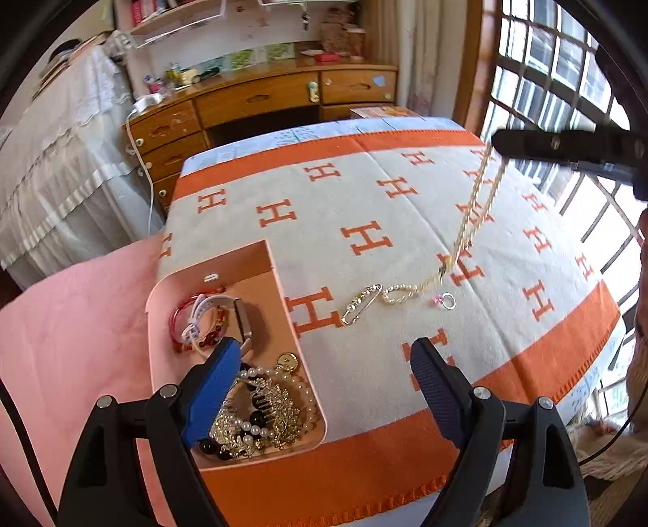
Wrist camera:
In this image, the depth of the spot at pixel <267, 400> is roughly 7 in.
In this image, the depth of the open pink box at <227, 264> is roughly 9 in.
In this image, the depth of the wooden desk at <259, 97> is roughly 30 in.
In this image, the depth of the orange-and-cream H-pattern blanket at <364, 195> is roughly 13 in.
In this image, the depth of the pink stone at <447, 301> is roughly 9 in.
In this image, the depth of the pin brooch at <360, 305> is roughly 9 in.
